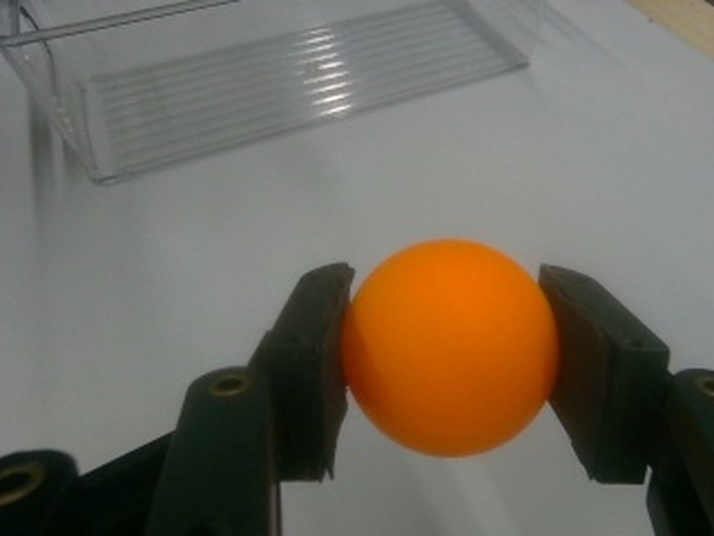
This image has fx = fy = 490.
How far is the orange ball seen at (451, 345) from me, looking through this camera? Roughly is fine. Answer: 7 cm
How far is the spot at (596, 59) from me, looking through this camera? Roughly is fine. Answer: 29 cm
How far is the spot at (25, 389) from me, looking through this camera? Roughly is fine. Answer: 19 cm
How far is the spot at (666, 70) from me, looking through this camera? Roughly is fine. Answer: 28 cm
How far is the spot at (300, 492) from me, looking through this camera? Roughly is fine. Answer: 16 cm
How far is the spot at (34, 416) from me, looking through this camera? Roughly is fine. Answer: 18 cm
